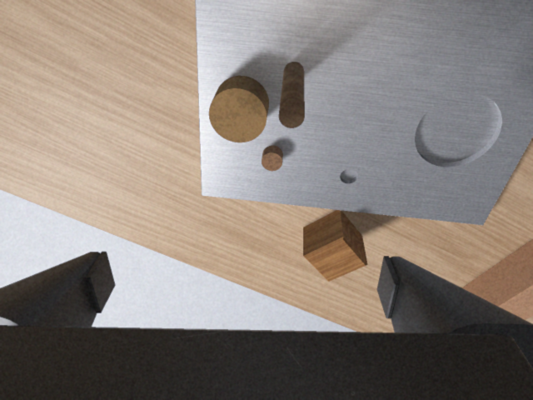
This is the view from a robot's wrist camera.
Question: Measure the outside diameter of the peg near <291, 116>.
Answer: approx. 10 millimetres

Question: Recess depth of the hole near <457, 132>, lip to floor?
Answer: approx. 4 millimetres

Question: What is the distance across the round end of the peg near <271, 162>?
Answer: approx. 11 millimetres

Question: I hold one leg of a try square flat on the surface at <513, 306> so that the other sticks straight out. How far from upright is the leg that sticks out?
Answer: approx. 0 degrees

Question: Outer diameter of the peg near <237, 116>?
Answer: approx. 27 millimetres

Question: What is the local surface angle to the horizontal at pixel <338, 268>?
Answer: approx. 0 degrees

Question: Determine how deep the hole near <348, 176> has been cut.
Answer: approx. 4 millimetres

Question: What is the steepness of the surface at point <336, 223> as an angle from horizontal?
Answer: approx. 90 degrees

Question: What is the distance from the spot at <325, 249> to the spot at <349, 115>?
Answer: approx. 79 millimetres

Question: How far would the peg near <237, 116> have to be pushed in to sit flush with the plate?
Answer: approx. 16 millimetres

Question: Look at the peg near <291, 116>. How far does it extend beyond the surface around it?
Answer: approx. 48 millimetres

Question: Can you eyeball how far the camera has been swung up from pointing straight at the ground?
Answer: approx. 38 degrees

